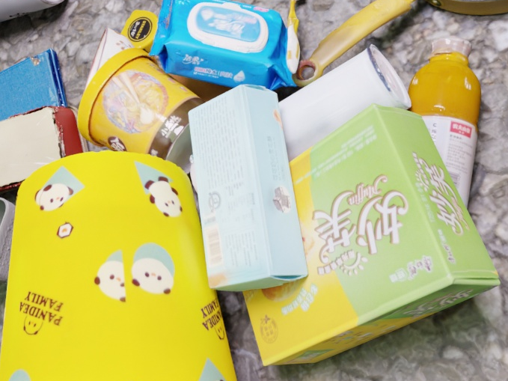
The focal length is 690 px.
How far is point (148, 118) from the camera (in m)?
0.686
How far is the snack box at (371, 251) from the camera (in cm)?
60.1
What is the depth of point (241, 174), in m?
0.592
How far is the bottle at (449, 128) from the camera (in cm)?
63.7
